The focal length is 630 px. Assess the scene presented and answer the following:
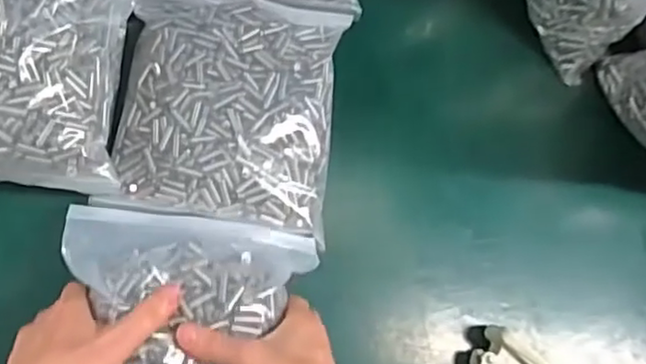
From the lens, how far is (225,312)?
1.381 feet

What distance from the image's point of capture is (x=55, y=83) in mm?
413

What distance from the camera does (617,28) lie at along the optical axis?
0.574m

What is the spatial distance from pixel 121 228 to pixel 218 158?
0.300 ft

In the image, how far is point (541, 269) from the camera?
563mm

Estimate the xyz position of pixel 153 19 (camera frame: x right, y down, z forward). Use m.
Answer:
(-0.145, -0.138, 0.507)

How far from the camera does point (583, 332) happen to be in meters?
0.563

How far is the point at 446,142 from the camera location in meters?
0.588

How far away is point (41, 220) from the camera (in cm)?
47.4

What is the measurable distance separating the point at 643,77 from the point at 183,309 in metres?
0.412

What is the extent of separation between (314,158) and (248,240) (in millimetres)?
88

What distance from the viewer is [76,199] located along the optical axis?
0.476 m

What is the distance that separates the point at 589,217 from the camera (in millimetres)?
585

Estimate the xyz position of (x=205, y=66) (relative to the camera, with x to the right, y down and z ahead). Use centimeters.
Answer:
(-9.7, -9.4, 49.5)

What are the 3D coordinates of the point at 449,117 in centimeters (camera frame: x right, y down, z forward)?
(10.6, -6.0, 59.5)

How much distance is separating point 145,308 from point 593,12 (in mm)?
419
